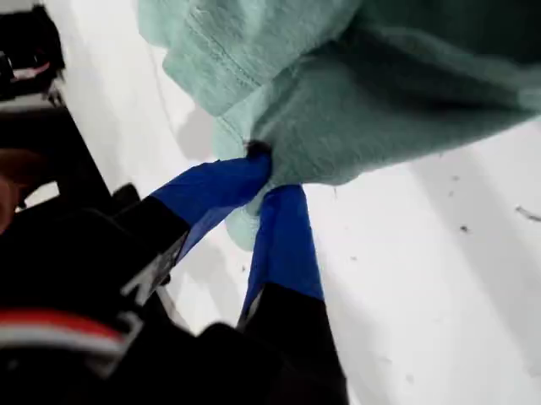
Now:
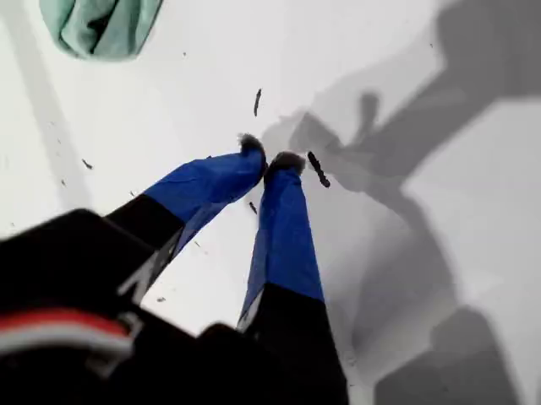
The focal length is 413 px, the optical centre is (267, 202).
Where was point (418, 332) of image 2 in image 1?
out of view
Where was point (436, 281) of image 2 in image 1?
out of view
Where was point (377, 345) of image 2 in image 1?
out of view
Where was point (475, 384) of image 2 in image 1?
out of view
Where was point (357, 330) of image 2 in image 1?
out of view
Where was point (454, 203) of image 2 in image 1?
out of view
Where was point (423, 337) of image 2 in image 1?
out of view
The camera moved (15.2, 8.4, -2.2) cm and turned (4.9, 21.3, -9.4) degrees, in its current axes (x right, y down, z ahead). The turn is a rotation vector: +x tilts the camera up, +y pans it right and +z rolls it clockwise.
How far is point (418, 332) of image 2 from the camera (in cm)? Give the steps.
Same point in image 1: out of view, so can't triangulate
Depth: about 16.7 cm
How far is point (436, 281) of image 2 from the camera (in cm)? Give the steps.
Same point in image 1: out of view, so can't triangulate
Depth: about 15.8 cm
